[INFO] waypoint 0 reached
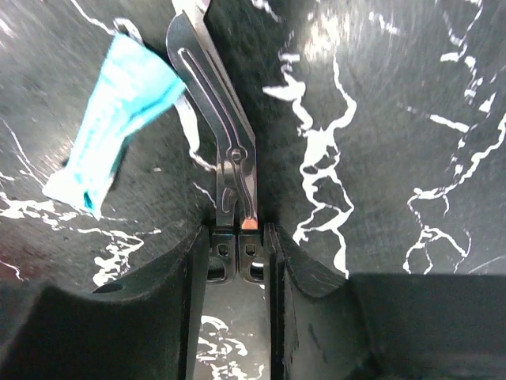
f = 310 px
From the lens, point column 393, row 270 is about 17.9 centimeters away.
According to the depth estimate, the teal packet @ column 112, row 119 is 10.4 centimeters from the camera.
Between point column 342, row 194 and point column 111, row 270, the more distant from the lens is point column 111, row 270.
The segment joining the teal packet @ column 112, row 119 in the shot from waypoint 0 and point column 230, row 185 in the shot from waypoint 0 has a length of 5.0 centimeters.
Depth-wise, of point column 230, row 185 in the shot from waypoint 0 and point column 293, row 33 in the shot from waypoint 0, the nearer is point column 293, row 33 in the shot from waypoint 0.
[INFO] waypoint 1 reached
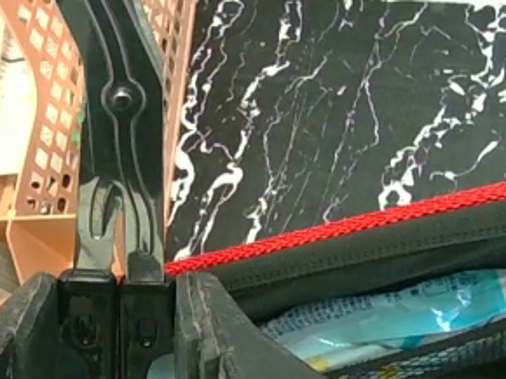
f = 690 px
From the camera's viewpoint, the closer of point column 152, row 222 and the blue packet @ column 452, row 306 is point column 152, row 222.
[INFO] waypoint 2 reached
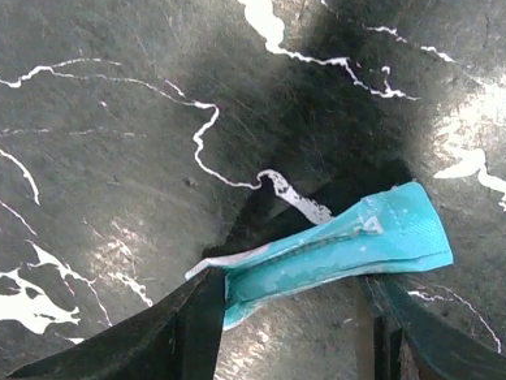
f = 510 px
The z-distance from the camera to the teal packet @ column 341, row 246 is 13.6 centimeters.
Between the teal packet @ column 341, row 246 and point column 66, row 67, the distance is 8.5 centimeters.
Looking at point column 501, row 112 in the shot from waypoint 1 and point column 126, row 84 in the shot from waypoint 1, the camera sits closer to point column 126, row 84 in the shot from waypoint 1.
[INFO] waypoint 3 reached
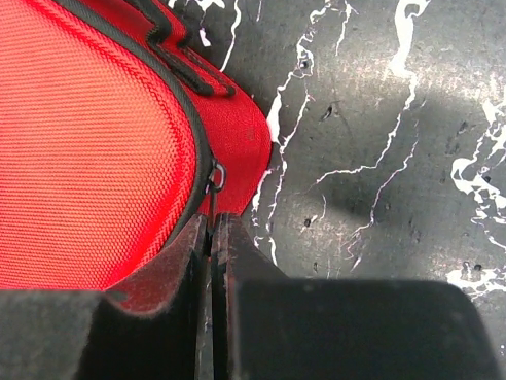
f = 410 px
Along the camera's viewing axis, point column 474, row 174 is 19.9 centimeters out.
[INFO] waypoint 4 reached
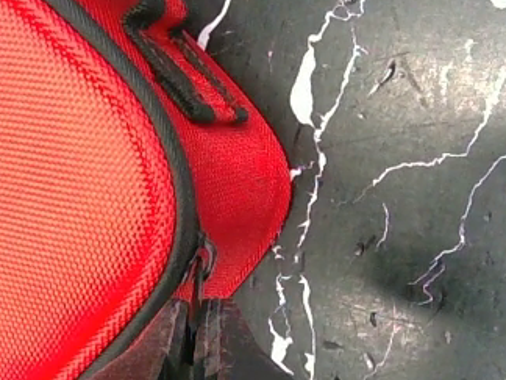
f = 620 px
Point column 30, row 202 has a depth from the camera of 14.6 centimeters.
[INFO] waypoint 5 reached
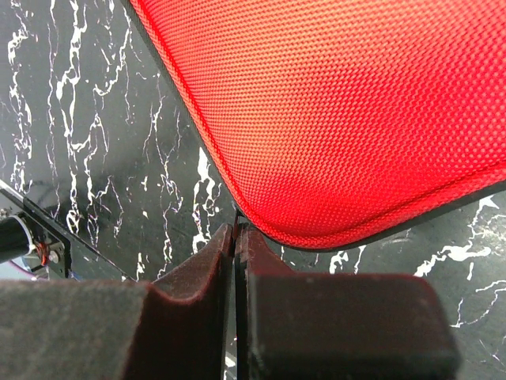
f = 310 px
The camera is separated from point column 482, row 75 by 8.5 centimeters.
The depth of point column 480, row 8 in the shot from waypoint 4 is 20.3 centimeters.
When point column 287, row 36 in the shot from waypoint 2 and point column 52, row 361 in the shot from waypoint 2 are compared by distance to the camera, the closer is point column 52, row 361 in the shot from waypoint 2.
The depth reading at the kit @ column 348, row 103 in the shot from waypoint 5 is 10.1 centimeters.
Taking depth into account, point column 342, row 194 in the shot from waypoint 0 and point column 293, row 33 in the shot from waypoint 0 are 7.2 centimeters apart.
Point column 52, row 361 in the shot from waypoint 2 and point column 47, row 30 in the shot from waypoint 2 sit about 8.7 centimeters from each other.
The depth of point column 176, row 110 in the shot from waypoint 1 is 58.2 centimeters.
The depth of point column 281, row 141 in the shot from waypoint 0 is 11.7 centimeters.
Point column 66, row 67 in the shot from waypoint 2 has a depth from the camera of 13.9 centimeters.
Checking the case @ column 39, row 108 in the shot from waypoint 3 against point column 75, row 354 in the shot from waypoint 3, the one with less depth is point column 75, row 354 in the shot from waypoint 3.
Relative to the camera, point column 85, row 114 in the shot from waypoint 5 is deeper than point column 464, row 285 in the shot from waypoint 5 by 15.3 centimeters.
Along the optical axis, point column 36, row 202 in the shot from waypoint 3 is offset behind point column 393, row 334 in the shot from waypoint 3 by 12.8 centimeters.
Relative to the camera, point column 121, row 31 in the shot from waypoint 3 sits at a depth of 14.3 centimeters.
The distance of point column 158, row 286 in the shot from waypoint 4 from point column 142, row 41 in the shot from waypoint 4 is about 7.1 centimeters.
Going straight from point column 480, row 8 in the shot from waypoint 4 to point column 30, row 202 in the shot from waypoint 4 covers 15.1 centimeters.
